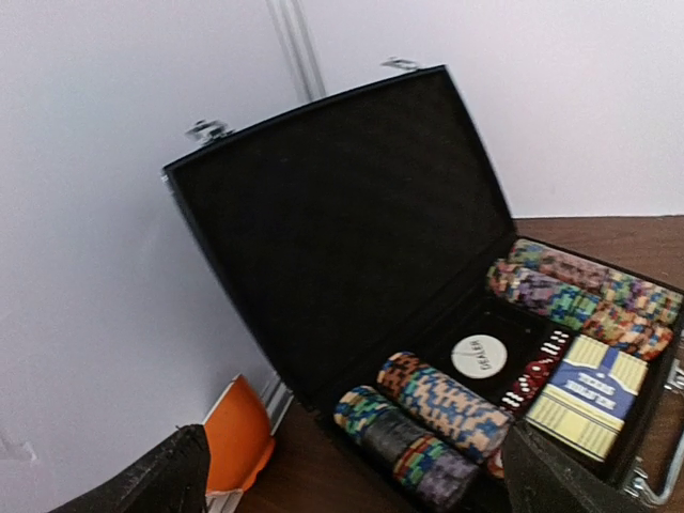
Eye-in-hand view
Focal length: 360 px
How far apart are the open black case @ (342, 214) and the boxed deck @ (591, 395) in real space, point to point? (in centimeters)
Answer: 23.3
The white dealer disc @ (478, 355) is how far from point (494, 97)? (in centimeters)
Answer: 31.8
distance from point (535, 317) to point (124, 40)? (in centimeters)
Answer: 42.8
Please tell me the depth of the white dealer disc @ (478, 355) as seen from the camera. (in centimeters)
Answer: 29.2
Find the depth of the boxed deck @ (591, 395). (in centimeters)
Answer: 20.6
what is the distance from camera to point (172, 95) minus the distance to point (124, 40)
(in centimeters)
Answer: 5.6
